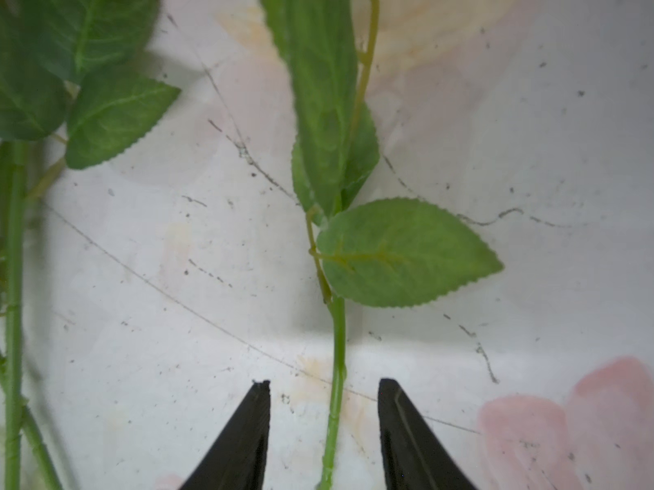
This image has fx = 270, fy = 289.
What's the 3D distance the surface at (106, 218) to the surface at (430, 121)? A rough figure will do. Don't use digits.

five inches

Tell me how far into the scene the surface at (229, 272) sits, measured from the camera. A rough figure will do. Don't use digits.

five inches

Looking at this photo, is the surface at (430, 121) or the surface at (16, 435) farther from where the picture was taken?

the surface at (16, 435)

Is the surface at (230, 283) at less than 3 inches from the camera? Write 1 for yes and 0 for no.

0

distance camera the surface at (200, 377)
A rough figure will do. Don't use digits.

five inches

How far does the surface at (106, 218) lie from the point of view of this shot? A rough figure will do. Don't use digits.

five inches

If you stretched a string from the surface at (200, 377) straight to the surface at (364, 350), how long would it be? A rough figure will do. Don't use digits.

three inches

How far into the scene is the surface at (364, 350), counting from the camera? A rough figure will do. Don't use digits.

five inches

